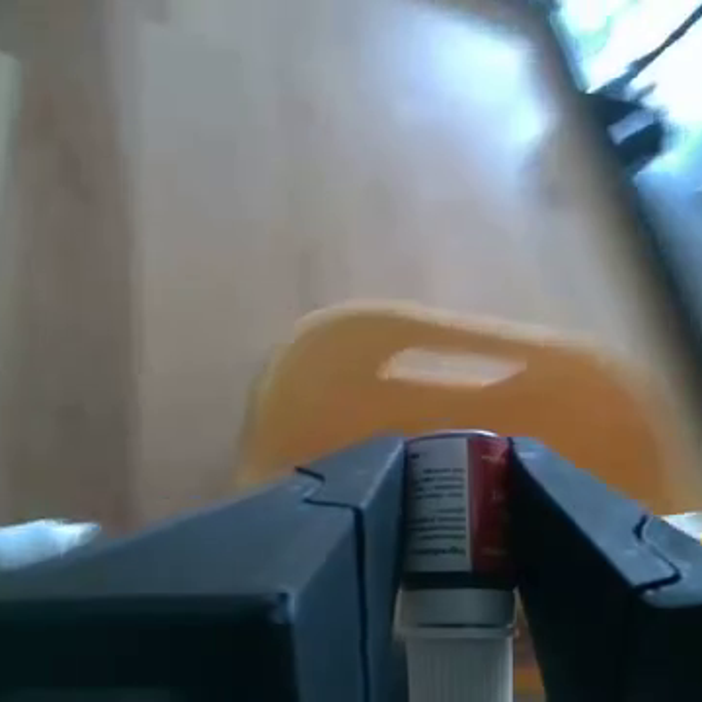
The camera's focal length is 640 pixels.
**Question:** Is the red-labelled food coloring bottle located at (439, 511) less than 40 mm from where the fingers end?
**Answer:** yep

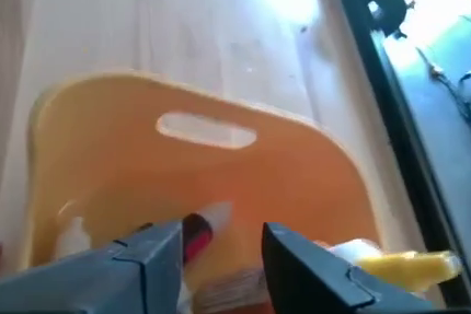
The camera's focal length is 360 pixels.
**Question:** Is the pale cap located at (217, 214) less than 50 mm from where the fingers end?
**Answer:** nope

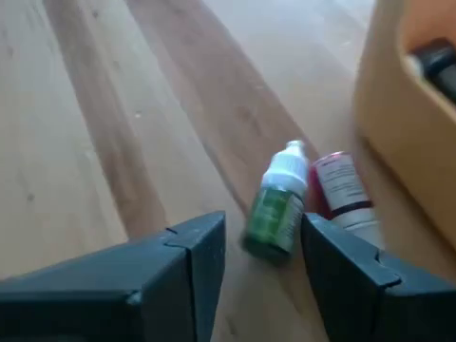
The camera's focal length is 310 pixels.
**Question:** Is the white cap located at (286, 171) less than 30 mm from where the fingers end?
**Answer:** yep

